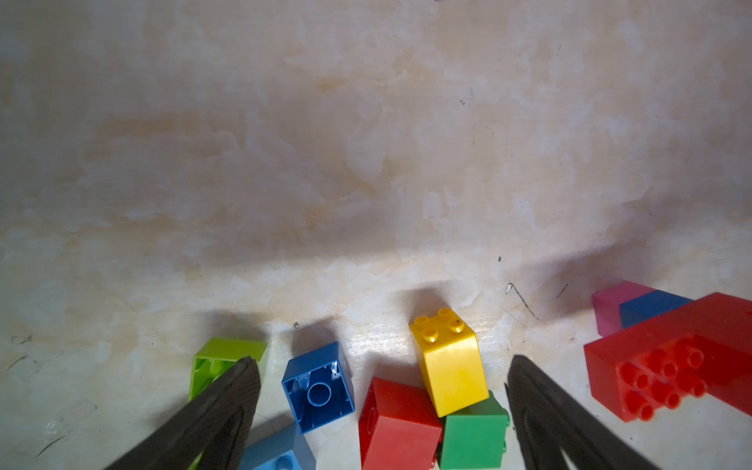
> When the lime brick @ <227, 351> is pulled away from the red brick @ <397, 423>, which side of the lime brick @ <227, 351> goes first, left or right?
left
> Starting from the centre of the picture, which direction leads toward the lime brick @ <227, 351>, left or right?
left
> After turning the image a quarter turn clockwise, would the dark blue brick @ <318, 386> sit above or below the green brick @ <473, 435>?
above
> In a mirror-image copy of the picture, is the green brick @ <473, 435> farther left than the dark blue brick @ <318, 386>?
yes
